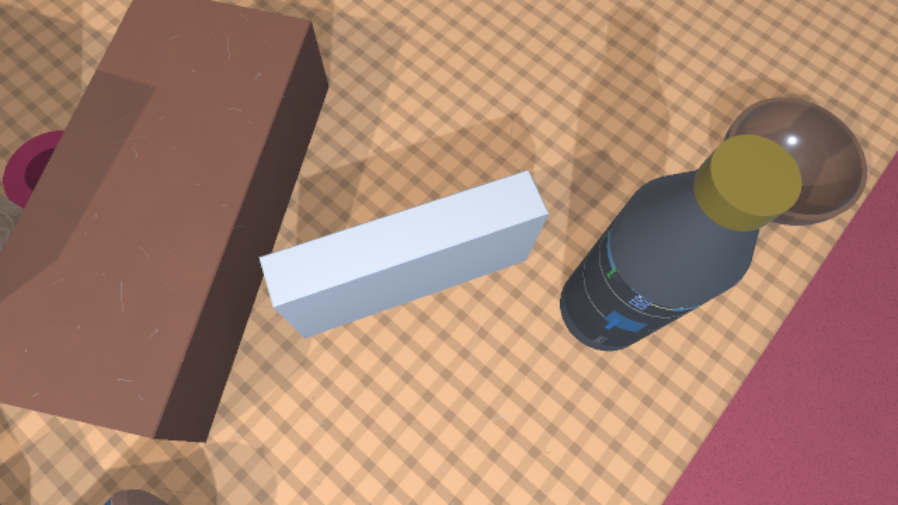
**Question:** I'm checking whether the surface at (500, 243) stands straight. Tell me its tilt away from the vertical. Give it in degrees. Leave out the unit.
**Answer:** 0

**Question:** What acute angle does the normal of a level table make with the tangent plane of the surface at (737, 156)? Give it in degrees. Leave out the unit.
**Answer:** 90

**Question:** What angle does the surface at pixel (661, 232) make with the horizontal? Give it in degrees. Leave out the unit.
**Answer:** 67

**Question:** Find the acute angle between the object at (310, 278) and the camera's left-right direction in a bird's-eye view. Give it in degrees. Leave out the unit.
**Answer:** 21

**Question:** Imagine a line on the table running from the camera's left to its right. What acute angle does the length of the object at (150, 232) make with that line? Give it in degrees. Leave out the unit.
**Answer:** 78

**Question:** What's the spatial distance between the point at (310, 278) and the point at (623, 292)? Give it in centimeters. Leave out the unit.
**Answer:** 14

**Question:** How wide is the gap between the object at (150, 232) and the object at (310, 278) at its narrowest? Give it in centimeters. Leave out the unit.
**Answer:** 2

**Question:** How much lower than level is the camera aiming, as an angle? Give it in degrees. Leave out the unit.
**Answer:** 70

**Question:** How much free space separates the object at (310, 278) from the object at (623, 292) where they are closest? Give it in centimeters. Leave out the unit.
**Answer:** 3

